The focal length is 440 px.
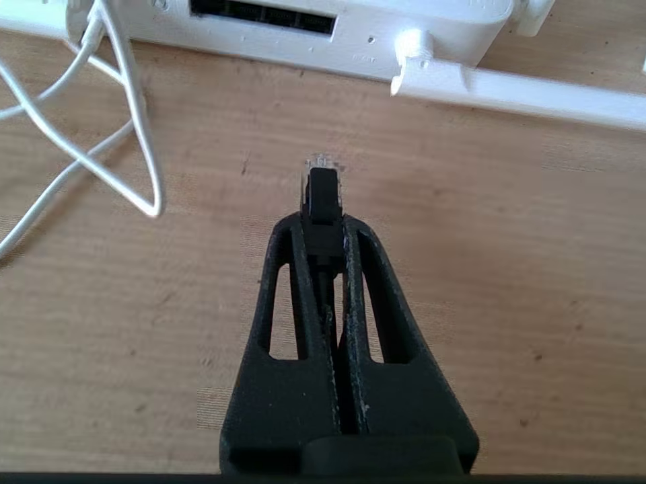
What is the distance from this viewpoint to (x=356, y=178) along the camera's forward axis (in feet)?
0.546

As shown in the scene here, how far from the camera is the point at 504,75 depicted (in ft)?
0.562

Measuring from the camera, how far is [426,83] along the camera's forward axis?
0.162m

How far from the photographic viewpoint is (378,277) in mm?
108

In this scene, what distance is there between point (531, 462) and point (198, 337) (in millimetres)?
109

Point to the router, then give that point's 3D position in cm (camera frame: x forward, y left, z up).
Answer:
(364, 40), at (17.2, -1.6, 7.8)

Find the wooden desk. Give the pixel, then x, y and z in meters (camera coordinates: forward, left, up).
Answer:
(525,303), at (0.158, -0.070, -0.022)

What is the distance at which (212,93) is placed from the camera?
0.558 ft

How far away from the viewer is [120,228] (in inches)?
5.46

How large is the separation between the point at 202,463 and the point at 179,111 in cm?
12.3

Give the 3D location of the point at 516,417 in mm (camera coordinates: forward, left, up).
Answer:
(141, -60, -55)

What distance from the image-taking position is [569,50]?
22.4 centimetres

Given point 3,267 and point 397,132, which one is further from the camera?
point 397,132

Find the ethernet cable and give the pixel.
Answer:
[321,191]

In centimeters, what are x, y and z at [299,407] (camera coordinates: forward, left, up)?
(7.5, 0.4, -2.9)

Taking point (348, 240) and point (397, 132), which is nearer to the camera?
point (348, 240)

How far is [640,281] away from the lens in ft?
0.562

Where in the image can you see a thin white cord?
(64, 141)

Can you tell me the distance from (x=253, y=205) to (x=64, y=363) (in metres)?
0.077

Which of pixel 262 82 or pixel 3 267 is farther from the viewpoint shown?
pixel 262 82

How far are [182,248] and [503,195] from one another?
0.405 feet
